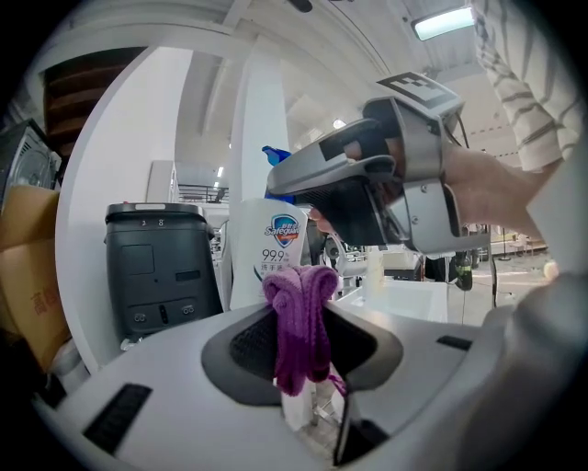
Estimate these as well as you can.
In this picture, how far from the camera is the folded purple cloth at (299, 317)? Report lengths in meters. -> 0.077 m
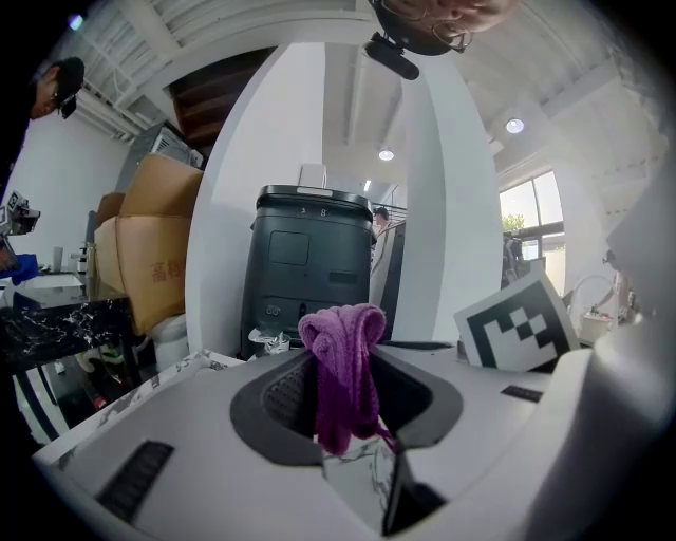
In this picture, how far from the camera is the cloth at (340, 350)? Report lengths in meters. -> 0.090 m
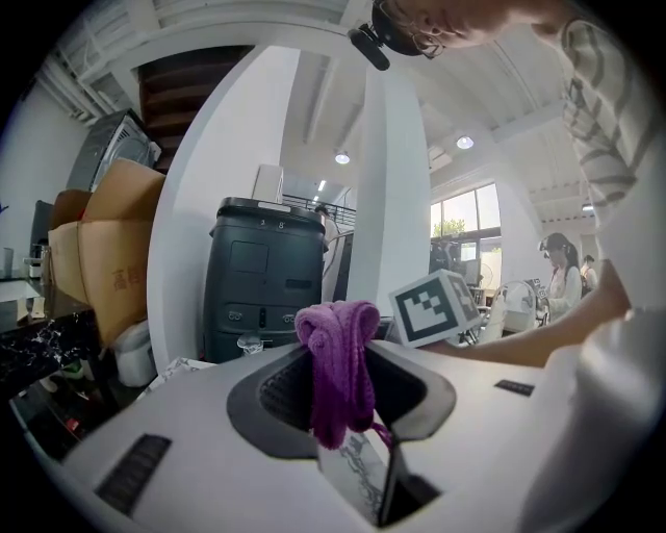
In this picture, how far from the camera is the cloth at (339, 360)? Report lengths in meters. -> 0.086 m
